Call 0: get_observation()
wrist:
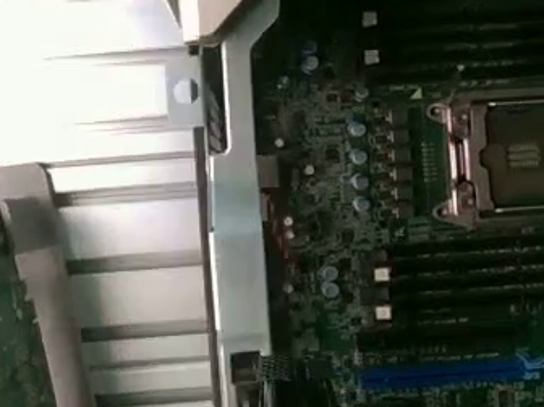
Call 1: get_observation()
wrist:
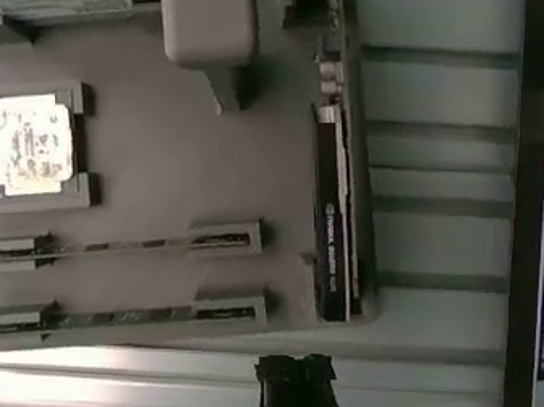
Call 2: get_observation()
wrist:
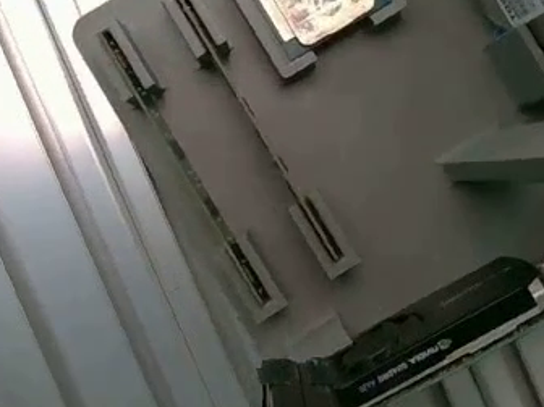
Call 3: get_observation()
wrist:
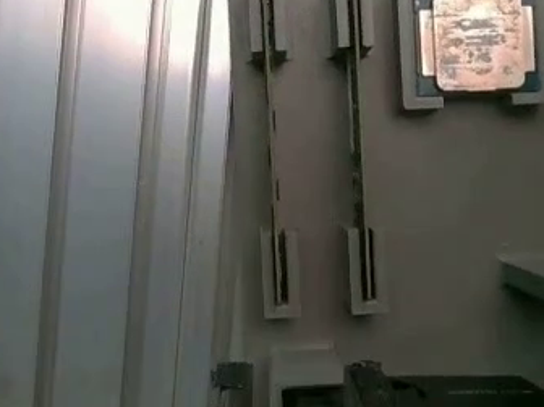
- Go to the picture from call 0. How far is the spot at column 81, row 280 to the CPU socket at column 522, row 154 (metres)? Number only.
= 0.261
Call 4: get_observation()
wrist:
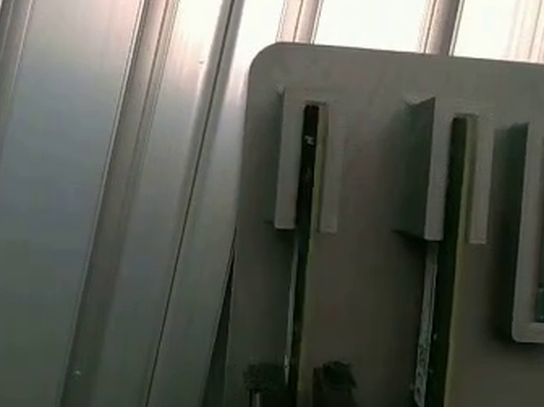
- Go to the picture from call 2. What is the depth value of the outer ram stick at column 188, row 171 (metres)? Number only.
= 0.288
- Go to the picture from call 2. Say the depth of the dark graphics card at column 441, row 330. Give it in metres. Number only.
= 0.224
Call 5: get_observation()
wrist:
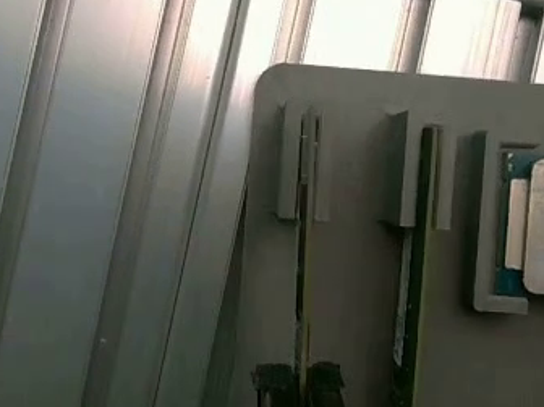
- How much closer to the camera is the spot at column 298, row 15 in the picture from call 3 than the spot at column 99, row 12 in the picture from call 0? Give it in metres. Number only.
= 0.084
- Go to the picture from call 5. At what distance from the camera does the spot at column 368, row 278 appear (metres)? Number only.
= 0.209
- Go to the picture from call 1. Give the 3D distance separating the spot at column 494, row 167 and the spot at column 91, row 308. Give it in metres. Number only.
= 0.224
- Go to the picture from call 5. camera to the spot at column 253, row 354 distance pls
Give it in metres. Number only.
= 0.210
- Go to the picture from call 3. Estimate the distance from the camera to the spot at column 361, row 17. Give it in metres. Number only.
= 0.258
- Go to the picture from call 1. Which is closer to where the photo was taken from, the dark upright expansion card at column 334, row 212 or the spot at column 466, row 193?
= dark upright expansion card at column 334, row 212
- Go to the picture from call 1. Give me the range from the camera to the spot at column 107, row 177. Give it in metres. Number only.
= 0.327
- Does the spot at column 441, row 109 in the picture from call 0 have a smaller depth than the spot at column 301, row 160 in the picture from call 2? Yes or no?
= no
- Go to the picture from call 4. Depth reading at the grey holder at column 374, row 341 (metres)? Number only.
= 0.177
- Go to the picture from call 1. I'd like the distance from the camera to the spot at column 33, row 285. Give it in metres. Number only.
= 0.329
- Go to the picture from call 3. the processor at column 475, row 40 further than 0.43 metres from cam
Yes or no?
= no
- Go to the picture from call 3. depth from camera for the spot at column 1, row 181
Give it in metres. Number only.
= 0.290
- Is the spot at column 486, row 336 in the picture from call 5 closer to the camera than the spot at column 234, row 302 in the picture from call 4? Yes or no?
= no
